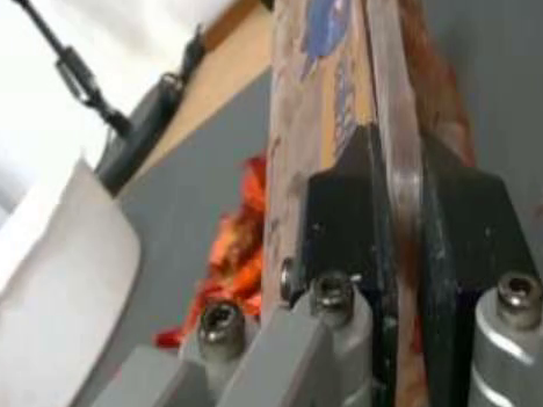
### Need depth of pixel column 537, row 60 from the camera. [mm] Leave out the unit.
256

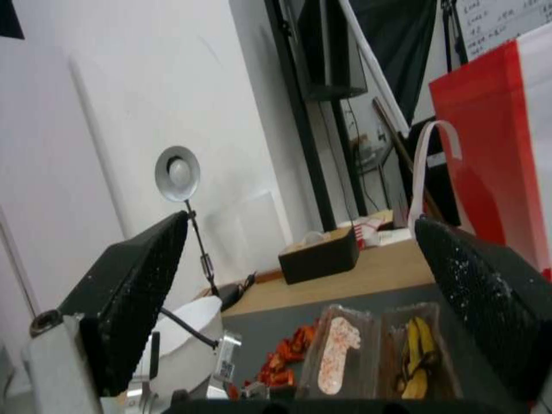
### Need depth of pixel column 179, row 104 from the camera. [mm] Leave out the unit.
1119

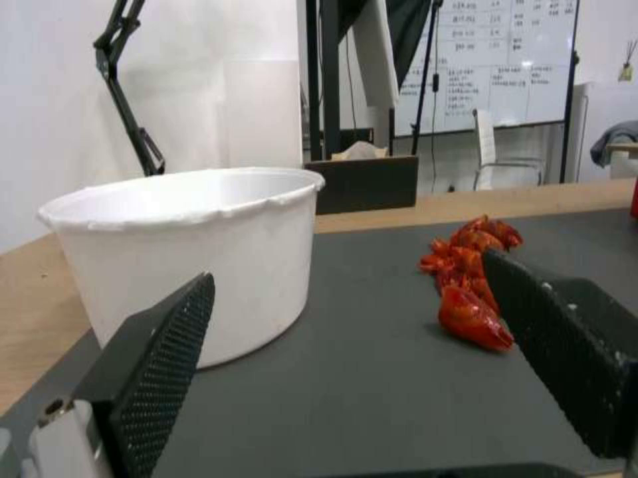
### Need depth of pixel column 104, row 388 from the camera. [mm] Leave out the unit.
69

